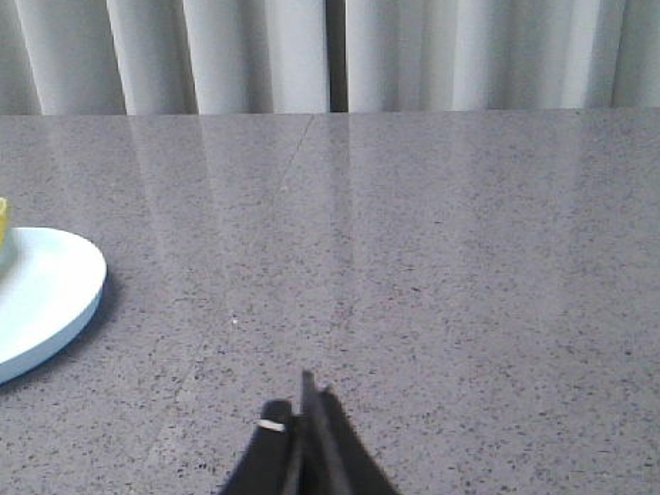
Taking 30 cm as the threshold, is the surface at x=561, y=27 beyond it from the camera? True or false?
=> True.
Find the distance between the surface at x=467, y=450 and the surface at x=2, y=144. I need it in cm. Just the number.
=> 62.3
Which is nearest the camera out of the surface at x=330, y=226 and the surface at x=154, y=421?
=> surface at x=154, y=421
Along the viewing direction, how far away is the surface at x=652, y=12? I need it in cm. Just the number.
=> 71.6
